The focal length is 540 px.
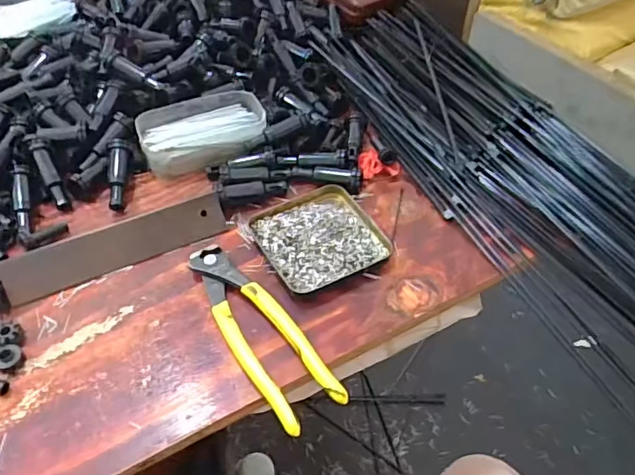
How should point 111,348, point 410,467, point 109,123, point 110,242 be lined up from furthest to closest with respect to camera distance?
point 410,467
point 109,123
point 110,242
point 111,348

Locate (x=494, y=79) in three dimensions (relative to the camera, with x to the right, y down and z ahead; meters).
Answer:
(0.184, -0.164, 0.556)

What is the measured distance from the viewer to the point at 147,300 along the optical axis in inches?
16.41

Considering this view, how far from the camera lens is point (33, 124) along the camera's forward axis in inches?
20.54

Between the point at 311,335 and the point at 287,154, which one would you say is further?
the point at 287,154

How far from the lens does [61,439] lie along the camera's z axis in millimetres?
348

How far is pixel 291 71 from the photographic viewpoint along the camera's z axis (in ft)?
1.93

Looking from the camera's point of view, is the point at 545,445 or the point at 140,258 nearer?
the point at 140,258

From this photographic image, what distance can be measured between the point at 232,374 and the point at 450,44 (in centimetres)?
42.6

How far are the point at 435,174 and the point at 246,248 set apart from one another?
190 millimetres

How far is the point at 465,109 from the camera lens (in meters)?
0.53

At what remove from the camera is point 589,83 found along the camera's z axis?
1.609ft

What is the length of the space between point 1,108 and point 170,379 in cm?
33.3

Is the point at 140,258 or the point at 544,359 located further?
the point at 544,359

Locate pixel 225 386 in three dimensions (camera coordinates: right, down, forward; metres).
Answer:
(-0.065, 0.105, 0.380)

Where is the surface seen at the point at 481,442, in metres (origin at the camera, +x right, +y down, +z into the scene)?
(0.321, 0.403, 1.054)

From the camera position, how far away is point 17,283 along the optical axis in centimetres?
41.8

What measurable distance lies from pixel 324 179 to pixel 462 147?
0.454ft

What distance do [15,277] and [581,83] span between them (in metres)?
0.52

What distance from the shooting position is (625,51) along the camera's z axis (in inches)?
52.07

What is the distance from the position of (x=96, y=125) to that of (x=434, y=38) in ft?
1.20

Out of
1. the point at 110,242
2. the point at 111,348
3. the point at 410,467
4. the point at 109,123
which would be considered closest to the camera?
the point at 111,348

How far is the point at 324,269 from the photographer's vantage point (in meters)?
0.44
